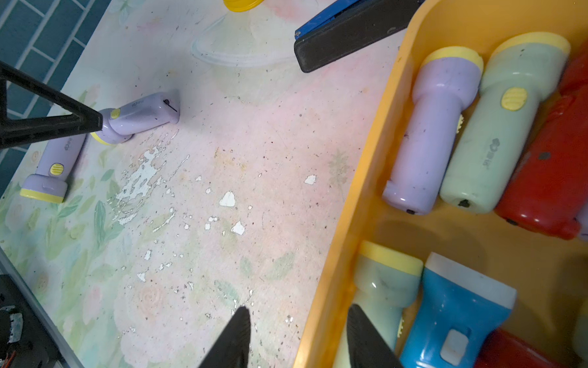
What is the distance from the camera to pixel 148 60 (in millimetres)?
379

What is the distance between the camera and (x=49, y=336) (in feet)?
0.965

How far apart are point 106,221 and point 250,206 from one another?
0.761 ft

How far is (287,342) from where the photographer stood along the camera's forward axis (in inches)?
7.91

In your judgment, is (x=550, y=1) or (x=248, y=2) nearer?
(x=550, y=1)

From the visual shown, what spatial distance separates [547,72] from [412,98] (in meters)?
0.079

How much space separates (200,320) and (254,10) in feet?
1.277

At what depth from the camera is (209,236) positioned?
0.837 ft

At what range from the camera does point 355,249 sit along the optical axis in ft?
0.524

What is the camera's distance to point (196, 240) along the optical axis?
258mm

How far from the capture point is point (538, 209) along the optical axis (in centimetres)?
14.0

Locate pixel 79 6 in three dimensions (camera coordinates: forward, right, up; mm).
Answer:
(474, -457, 352)

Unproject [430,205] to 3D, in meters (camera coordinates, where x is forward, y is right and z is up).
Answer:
(0.166, 0.102, -0.015)

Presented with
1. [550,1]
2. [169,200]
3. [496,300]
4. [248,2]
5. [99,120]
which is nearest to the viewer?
[496,300]

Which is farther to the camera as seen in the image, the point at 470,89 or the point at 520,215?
the point at 470,89

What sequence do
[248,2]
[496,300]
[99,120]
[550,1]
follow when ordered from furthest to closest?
1. [248,2]
2. [99,120]
3. [550,1]
4. [496,300]

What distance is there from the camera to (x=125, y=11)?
0.445m

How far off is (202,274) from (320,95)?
0.765ft

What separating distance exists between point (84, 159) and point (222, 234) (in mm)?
307

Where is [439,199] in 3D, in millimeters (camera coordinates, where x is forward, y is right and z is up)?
(189, 124, -12)

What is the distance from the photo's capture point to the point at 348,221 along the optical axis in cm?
13.9

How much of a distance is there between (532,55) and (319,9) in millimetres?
230

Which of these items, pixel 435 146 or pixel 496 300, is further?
pixel 435 146
